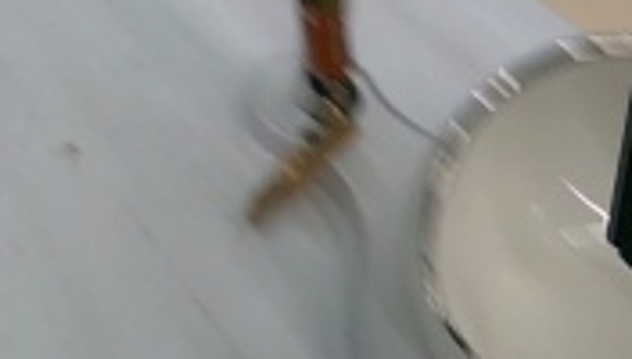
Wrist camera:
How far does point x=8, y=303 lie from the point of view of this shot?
Roughly 0.287 m
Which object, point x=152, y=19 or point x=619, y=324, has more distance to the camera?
Point x=152, y=19
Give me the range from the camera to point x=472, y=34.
Roughly 0.397 m
